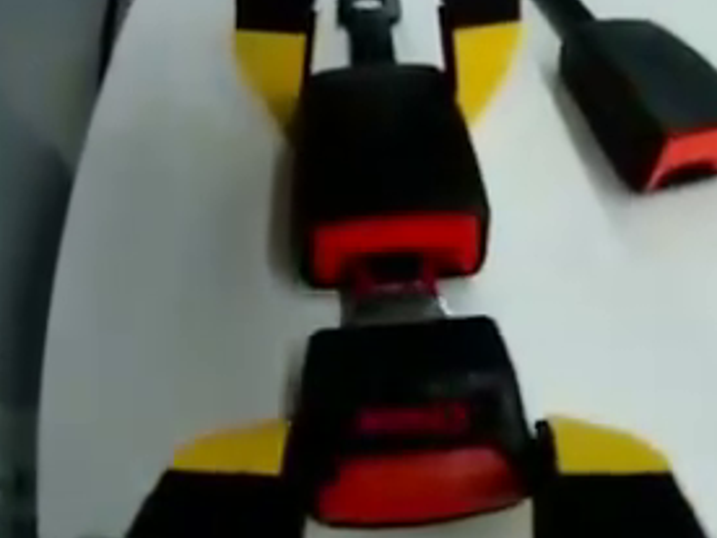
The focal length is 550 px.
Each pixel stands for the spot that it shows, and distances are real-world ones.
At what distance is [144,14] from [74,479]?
21.2 cm

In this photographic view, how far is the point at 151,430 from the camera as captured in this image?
0.455 feet

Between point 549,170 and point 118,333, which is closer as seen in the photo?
point 118,333

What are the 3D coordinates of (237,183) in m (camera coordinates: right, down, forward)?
(-0.040, -0.028, 0.179)

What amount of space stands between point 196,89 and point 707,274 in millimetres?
199

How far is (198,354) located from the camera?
0.149 metres

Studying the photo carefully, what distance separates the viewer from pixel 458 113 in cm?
15.9

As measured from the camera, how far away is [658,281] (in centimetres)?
15.3

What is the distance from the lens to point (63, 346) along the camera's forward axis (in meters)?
0.151

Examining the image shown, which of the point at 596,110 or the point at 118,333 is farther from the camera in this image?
the point at 596,110

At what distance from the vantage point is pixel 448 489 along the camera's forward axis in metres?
0.109

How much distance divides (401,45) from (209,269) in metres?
0.121

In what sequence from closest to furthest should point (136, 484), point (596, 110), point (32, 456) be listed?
point (136, 484), point (32, 456), point (596, 110)

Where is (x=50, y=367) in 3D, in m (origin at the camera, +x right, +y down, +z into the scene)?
(-0.093, 0.033, 0.147)

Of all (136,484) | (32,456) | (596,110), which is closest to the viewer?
(136,484)

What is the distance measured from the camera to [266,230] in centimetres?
17.0

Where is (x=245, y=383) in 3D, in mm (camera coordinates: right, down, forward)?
(-31, 31, 145)

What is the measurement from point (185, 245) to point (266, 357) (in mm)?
47

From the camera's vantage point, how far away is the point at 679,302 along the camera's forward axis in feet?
0.488

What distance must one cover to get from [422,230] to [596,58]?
98mm

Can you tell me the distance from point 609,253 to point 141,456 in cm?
14.9

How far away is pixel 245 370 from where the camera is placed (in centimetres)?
14.7

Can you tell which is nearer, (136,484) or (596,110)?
(136,484)
